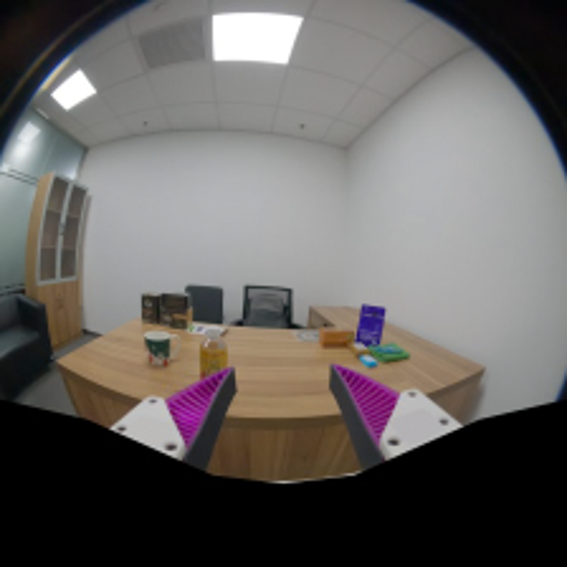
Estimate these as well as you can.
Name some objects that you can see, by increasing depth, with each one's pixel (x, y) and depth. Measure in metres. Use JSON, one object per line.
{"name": "yellow bottle", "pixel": [213, 355], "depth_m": 0.479}
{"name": "green and white cup", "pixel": [158, 342], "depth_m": 0.551}
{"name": "blue and white eraser", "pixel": [365, 360], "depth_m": 0.750}
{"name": "green packet", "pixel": [386, 353], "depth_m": 0.807}
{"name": "black box", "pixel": [150, 302], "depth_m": 0.923}
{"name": "orange box", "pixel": [327, 337], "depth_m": 0.927}
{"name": "black box", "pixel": [170, 305], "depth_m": 0.931}
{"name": "purple box", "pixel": [370, 322], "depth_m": 0.953}
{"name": "wooden cabinet", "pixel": [315, 320], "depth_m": 1.771}
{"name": "black office chair", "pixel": [272, 307], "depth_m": 1.807}
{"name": "black office chair", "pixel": [206, 299], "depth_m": 1.897}

